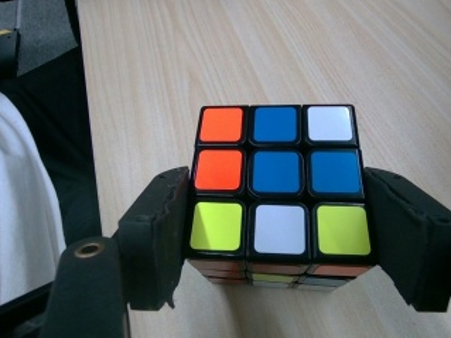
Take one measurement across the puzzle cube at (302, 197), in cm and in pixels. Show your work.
Actual size ≈ 4.7 cm
Edge pixels: (190, 197), (364, 197)
Size in pixels = 364 − 190 = 174 px
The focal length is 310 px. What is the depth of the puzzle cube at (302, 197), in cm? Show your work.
Depth = focal length × actual size / size in pixels = 310 × 4.7 / 174 = 8.4 cm
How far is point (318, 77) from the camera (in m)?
0.191
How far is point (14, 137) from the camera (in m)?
0.219
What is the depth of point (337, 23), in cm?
21.4
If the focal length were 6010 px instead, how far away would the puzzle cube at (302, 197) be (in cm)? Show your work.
Depth = focal length × actual size / size in pixels = 6010 × 4.7 / 174 = 162.3 cm
